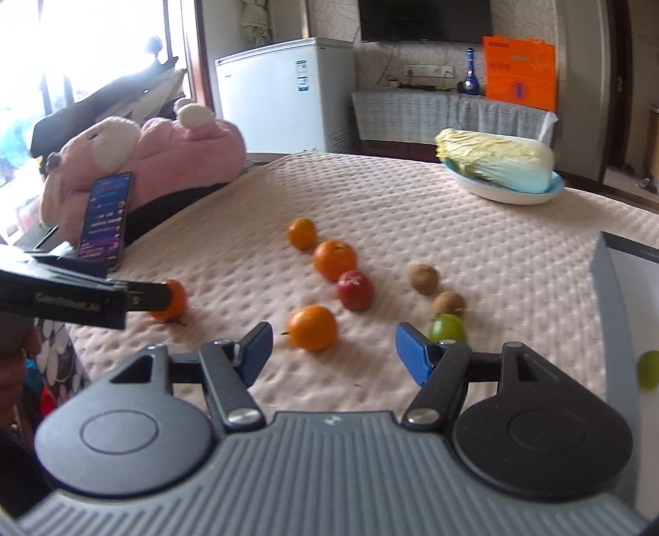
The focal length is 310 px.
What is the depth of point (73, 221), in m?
0.331
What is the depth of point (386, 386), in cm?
17.7
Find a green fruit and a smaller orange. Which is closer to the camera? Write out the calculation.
Green fruit: at (447, 326), depth ~ 18.5 cm
Smaller orange: at (300, 233), depth ~ 30.8 cm
Compare the depths: 18.5 < 30.8
Answer: green fruit
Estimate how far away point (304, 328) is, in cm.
19.8
